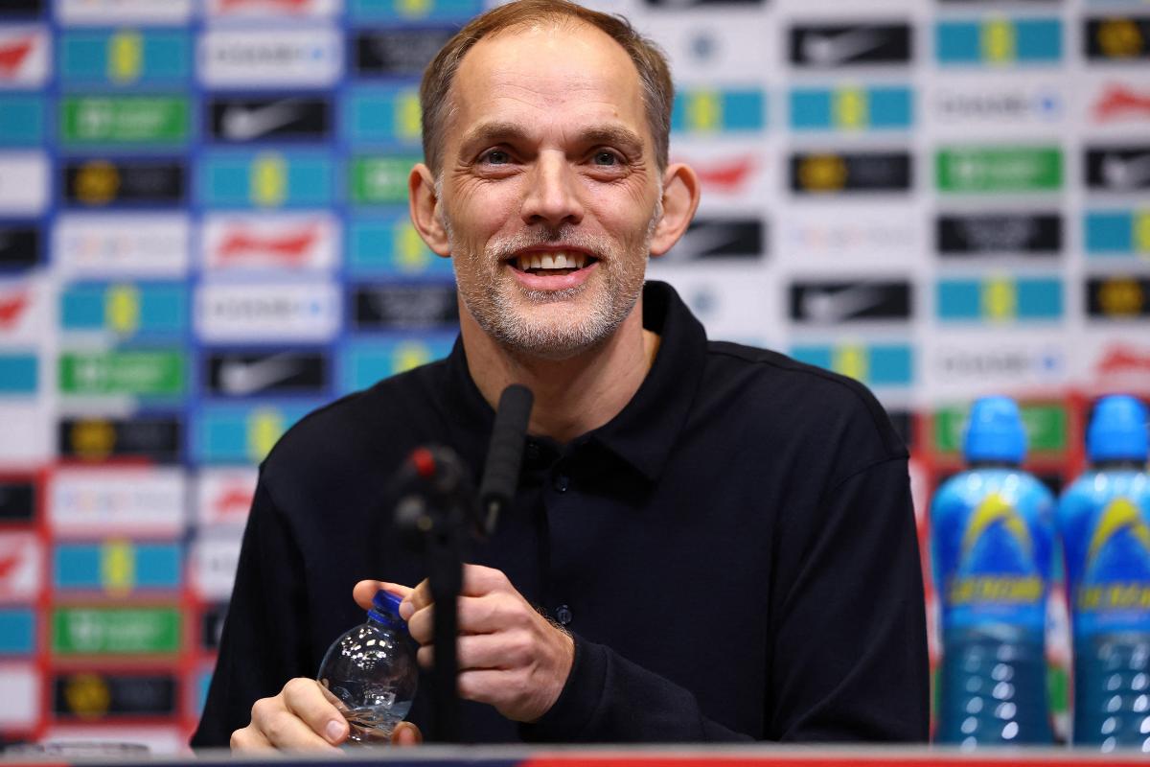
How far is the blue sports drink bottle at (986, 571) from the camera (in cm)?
499.7
